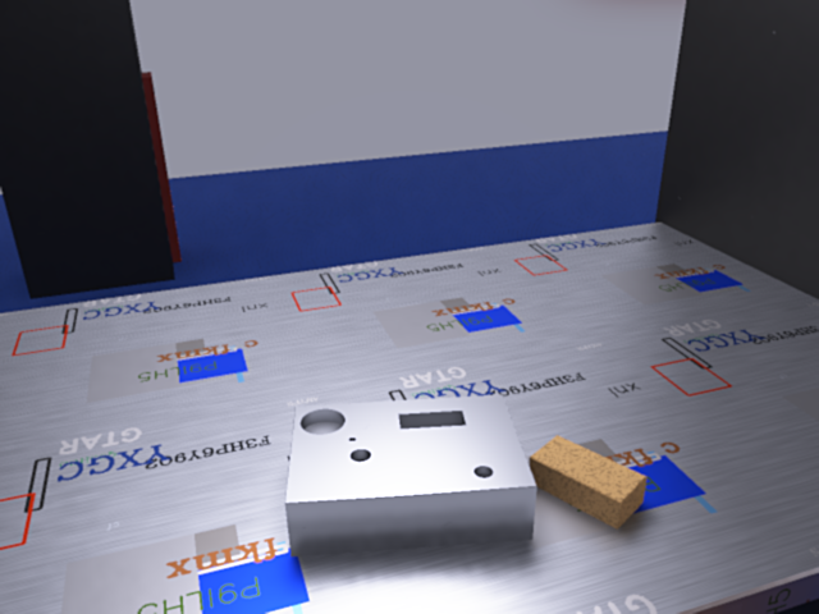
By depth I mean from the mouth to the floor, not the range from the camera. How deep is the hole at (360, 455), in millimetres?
roughly 10 mm

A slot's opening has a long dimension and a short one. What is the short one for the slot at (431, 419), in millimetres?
roughly 20 mm

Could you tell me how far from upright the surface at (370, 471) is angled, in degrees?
roughly 90°

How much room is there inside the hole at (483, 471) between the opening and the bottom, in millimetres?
roughly 7 mm

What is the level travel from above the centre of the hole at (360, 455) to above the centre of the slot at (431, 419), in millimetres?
roughly 67 mm

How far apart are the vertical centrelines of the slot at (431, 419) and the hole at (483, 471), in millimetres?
roughly 71 mm

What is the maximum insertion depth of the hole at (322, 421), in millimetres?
roughly 12 mm

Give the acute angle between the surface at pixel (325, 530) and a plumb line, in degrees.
roughly 0°

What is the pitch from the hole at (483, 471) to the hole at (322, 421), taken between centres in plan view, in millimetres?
roughly 132 mm

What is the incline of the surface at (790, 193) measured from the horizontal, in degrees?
roughly 90°

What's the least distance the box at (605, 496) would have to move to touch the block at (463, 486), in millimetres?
roughly 10 mm

